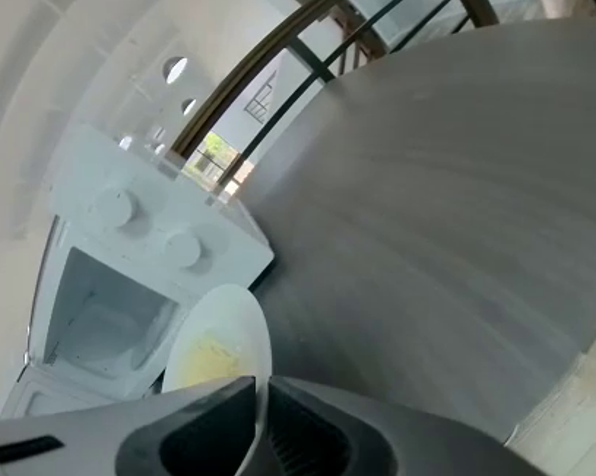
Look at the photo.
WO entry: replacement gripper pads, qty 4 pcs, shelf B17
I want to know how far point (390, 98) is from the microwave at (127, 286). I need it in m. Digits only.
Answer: 0.709
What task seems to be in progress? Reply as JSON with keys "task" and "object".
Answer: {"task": "moving a dish into or out of an open microwave", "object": "white dish with yellow contents"}
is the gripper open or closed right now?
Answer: It looks closed, with the fingertips together on the rim of something white.
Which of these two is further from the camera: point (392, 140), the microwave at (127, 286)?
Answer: microwave at (127, 286)
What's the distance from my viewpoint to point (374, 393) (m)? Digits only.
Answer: 0.115
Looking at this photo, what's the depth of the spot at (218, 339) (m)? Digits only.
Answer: 0.143
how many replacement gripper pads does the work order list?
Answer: The work order lists 4 pcs of replacement gripper pads.
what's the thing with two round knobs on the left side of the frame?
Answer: a white microwave
